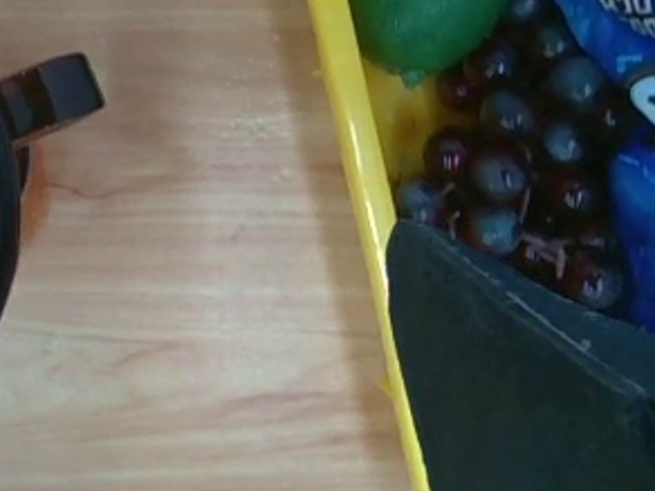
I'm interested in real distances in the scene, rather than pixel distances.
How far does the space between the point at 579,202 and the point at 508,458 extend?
0.882 feet

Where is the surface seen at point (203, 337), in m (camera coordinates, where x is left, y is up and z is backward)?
(0.051, -0.037, -0.395)

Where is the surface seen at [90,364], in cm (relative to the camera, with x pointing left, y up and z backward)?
(9.6, -4.9, -38.7)

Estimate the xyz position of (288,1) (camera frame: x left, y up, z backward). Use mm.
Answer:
(16, 98, -387)

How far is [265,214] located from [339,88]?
80mm

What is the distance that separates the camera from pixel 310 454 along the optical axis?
0.41 metres

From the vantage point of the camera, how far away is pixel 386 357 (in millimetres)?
410

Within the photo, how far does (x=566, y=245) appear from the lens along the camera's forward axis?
1.231ft

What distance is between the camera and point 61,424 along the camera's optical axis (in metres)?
0.39

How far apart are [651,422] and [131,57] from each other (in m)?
0.32

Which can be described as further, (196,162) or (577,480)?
(196,162)

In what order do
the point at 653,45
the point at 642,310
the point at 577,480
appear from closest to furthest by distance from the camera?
the point at 577,480, the point at 653,45, the point at 642,310

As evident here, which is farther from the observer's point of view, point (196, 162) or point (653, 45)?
point (196, 162)

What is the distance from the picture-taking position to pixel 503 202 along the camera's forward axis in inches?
14.21

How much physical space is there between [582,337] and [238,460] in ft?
1.03

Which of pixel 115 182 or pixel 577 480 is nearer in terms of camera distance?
pixel 577 480

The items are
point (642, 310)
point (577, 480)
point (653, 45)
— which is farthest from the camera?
point (642, 310)

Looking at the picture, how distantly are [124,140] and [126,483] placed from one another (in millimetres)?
139

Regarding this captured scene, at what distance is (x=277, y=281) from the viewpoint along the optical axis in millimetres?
399

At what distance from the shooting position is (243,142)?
1.279 feet

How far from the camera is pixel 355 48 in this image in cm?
33.1

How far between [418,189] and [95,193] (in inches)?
4.92

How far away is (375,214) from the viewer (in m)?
0.34
